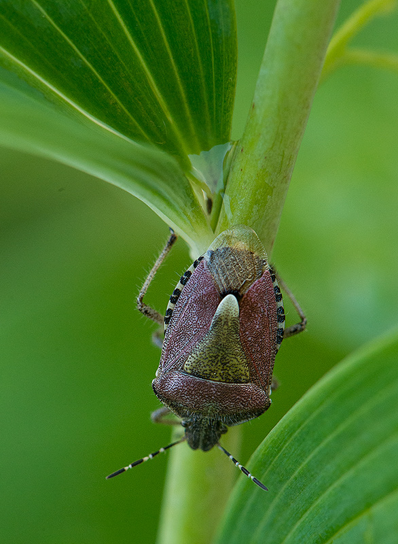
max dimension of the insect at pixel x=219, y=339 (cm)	1.1
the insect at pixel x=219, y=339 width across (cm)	0.7
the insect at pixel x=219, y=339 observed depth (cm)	3.9
